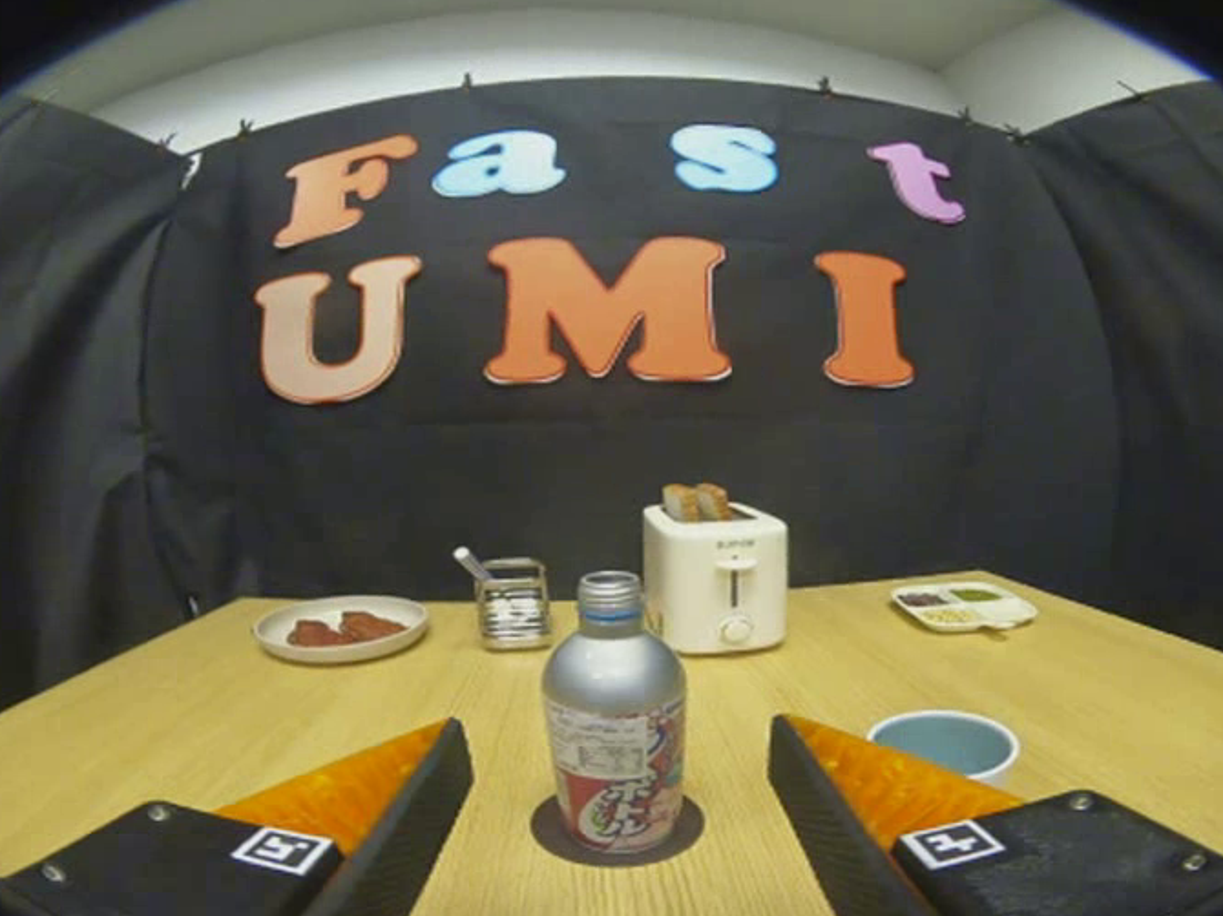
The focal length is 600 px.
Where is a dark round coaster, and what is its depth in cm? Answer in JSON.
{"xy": [550, 832], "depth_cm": 28.5}
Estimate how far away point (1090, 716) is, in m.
0.316
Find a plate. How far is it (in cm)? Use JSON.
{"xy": [322, 610], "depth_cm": 68.6}
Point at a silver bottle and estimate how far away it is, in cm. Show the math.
Location: (614, 668)
Endpoints: (546, 712), (685, 712)
Apparent span = 685 - 546 = 139 px
Real span ≈ 6.1 cm
Depth = focal length · real span / apparent span = 600 · 6.1 / 139 = 26.3 cm
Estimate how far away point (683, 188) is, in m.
0.788
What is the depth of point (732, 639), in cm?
52.9
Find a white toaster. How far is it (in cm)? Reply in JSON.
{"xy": [710, 559], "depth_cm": 52.4}
